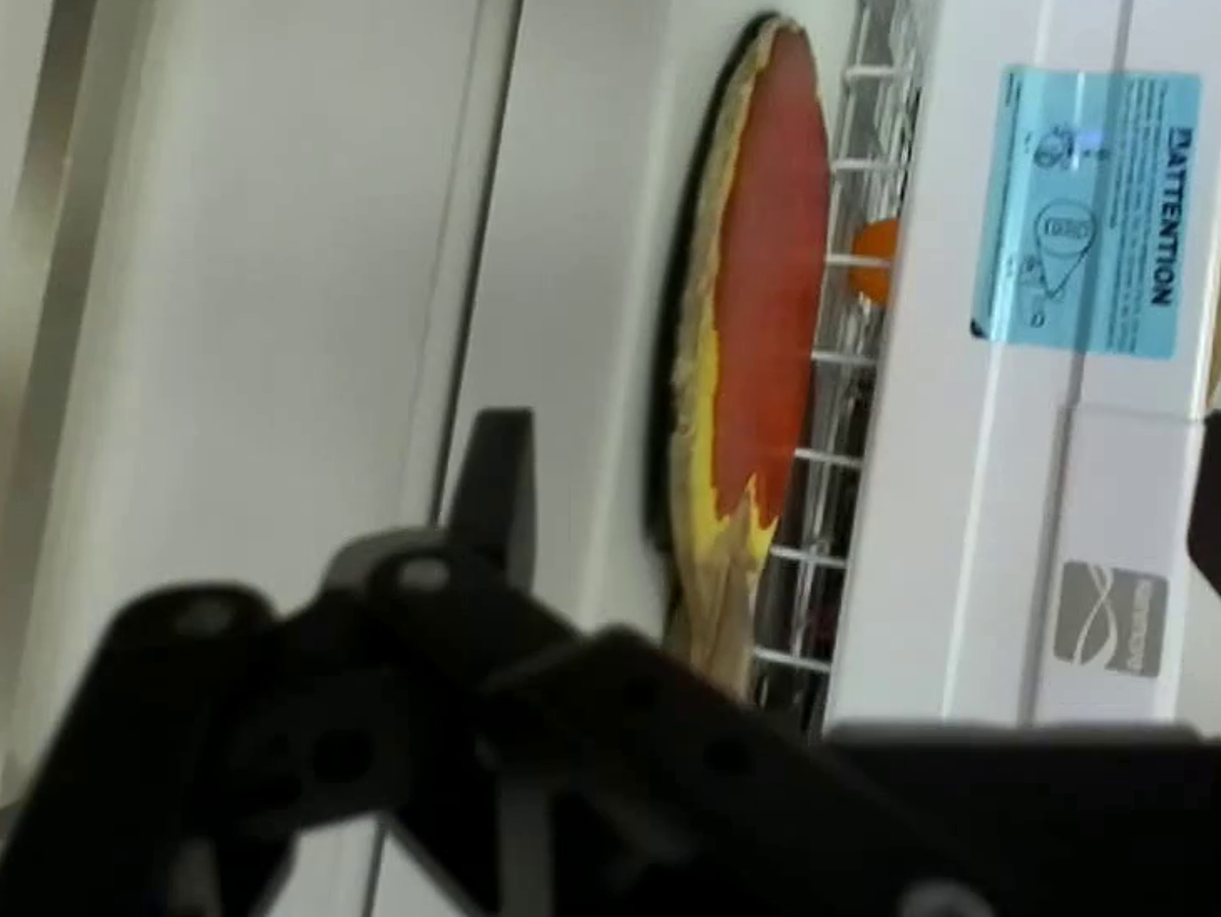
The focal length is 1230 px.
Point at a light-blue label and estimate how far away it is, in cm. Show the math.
Pixel: (1094, 128)
Endpoints: (1073, 350), (1102, 74)
Apparent size = sqrt((1102 - 1073)^2 + (350 - 74)^2) = 278 px
True size ≈ 9.3 cm
Distance from the camera = focal length * true size / apparent size = 1230 * 9.3 / 278 = 41.1 cm
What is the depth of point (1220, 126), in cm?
39.4
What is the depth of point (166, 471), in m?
0.298
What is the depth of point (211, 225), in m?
0.300
